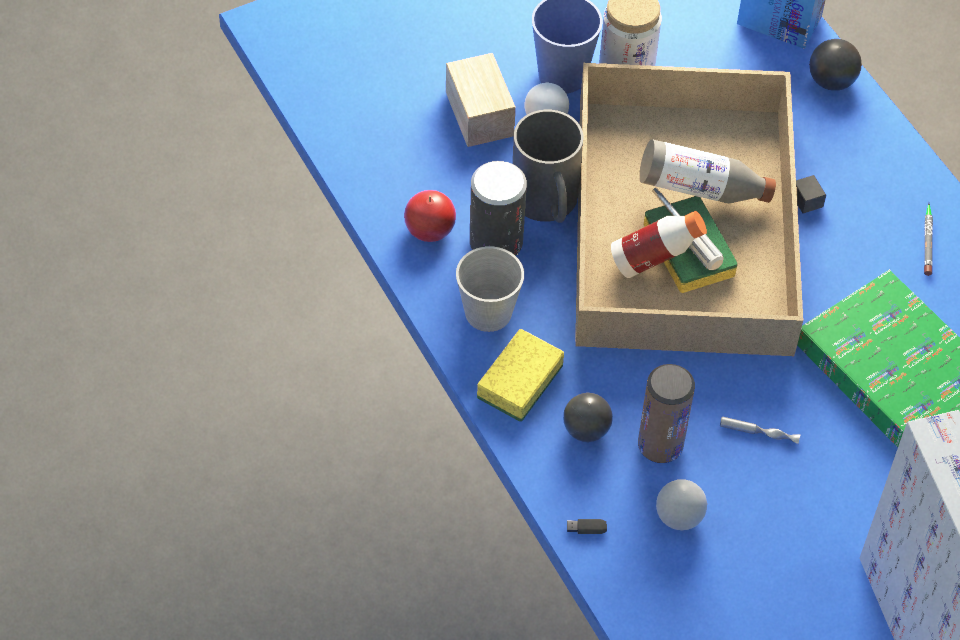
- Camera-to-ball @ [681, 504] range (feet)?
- about 7.8 feet
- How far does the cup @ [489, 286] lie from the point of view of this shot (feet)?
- about 8.4 feet
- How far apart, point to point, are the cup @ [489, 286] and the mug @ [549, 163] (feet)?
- about 0.5 feet
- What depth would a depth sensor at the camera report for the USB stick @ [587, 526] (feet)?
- about 7.9 feet
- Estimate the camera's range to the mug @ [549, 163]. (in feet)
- about 8.4 feet
